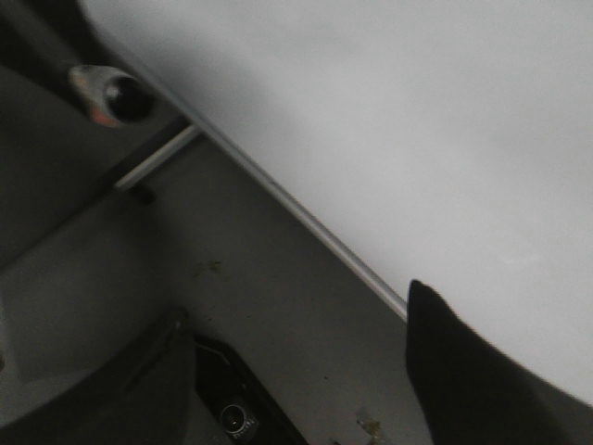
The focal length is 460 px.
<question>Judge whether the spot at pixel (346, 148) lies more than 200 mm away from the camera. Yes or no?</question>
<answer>yes</answer>
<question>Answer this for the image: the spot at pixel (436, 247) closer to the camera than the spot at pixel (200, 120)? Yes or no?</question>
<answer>yes</answer>
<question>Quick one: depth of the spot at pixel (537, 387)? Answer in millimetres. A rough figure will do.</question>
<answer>73 mm</answer>
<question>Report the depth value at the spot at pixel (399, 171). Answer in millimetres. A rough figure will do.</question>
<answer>376 mm</answer>
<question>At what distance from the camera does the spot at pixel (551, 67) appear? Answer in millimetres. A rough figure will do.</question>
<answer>276 mm</answer>
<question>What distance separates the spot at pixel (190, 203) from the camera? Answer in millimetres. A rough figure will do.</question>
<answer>1253 mm</answer>
